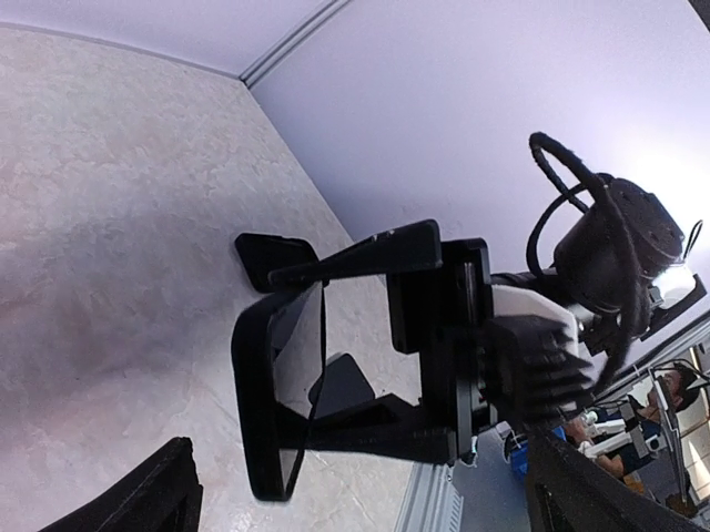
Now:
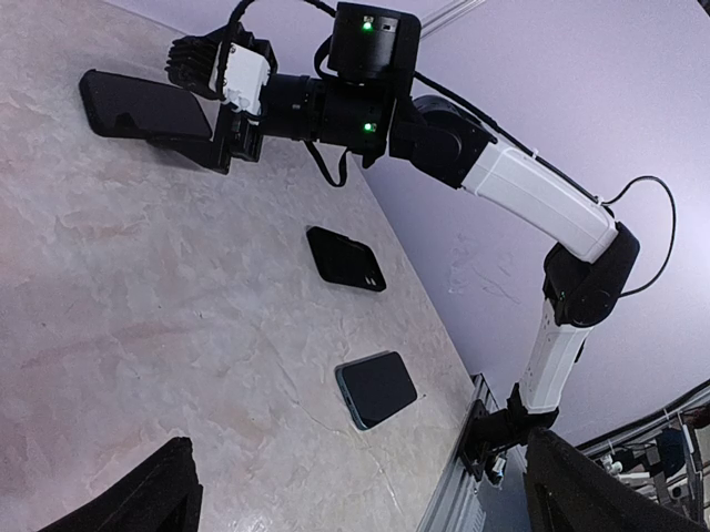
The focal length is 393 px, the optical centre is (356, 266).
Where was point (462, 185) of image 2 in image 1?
moved
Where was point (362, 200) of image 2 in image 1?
[295, 186]
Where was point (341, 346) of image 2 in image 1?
hidden
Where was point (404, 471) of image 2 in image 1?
[371, 480]
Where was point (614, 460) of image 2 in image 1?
[587, 419]
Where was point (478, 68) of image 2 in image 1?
[410, 29]
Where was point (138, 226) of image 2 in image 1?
[40, 290]
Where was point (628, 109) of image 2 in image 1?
[575, 62]
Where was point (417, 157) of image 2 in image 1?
moved
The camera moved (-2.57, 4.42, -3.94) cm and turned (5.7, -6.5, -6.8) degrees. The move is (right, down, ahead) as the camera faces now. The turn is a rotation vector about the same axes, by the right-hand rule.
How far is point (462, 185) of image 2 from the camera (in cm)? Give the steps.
Same point in image 1: it moved, so can't triangulate
Depth by eye: about 32.7 cm
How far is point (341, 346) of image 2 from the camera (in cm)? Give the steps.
Same point in image 1: hidden, so can't triangulate
Depth by eye: about 42.6 cm
